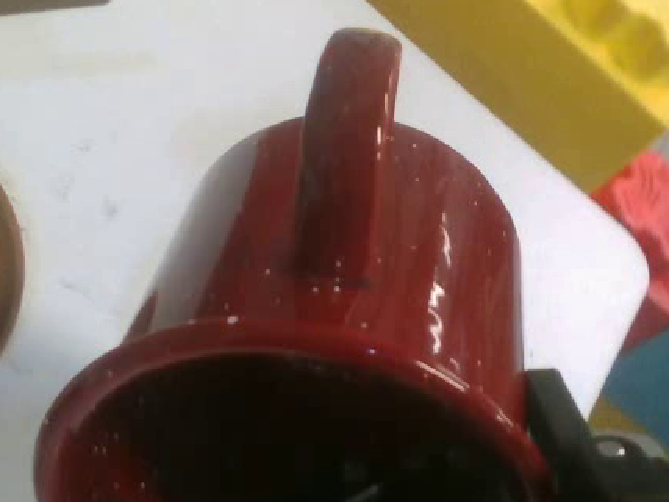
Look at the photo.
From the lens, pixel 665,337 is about 840 mm away.
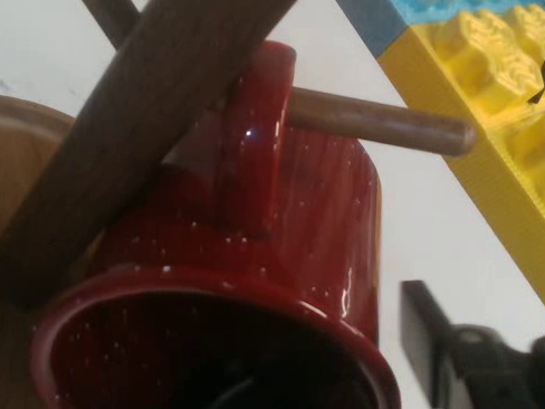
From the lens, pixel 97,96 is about 158 mm away.
